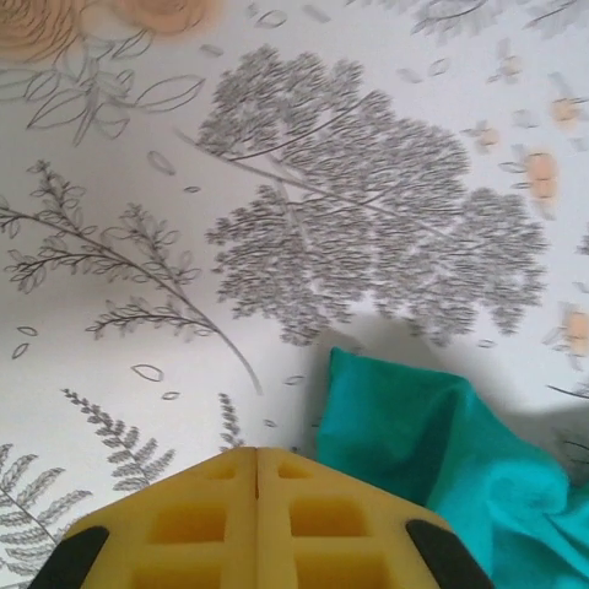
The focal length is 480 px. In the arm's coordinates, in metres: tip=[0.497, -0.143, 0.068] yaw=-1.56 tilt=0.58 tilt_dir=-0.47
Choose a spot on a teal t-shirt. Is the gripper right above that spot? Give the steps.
Teal t-shirt: pixel (427, 454)
Going straight down, the gripper lands at: (209, 422)
Error right in the picture ≈ 0.066 m
Error up in the picture ≈ -0.012 m
Picture right, in the arm's axes = (cos(yaw), sin(yaw)) = (cos(-1.56), sin(-1.56)) = (0.011, -1.000)
Picture up, in the arm's axes = (-sin(yaw), cos(yaw)) = (1.000, 0.011)
Move = error right × picture right + error up × picture up = 0.066 × (0.011, -1.000) + (-0.012) × (1.000, 0.011) = (-0.011, -0.066) m
Target = tip + move = (0.497, -0.143) + (-0.011, -0.066) = (0.486, -0.209) m
Length of the move = √((-0.011)² + (-0.066)²) = 0.067 m
Lined up (within 0.02 m)? 0.067 ≥ 0.02, so no
